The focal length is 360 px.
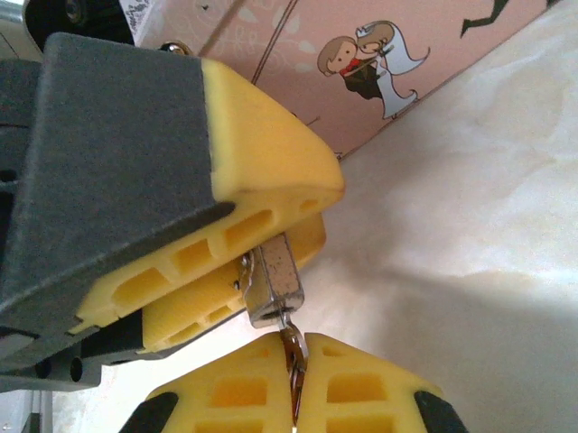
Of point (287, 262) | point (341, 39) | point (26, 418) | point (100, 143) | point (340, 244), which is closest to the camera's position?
point (100, 143)

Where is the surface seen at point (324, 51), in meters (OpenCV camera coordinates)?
(0.011, -0.052, 0.109)

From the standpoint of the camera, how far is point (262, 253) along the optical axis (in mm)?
83

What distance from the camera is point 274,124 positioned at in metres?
0.076

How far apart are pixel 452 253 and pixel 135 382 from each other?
229 mm

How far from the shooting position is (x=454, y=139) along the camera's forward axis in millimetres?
112

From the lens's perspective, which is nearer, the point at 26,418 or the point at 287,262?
the point at 287,262

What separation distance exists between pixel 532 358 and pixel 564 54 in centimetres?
8.0

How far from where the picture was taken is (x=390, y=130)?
0.136 m

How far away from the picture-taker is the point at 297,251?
0.103 meters

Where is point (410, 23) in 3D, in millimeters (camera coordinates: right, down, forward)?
(35, -58, 103)

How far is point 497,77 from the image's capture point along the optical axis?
0.108 m

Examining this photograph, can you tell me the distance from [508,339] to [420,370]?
2.4 centimetres

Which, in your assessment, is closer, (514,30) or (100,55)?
(100,55)

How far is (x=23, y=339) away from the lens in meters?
0.060

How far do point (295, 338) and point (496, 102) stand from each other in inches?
3.54

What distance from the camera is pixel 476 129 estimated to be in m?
0.107

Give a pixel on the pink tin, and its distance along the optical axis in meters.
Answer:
(303,86), 0.118 meters
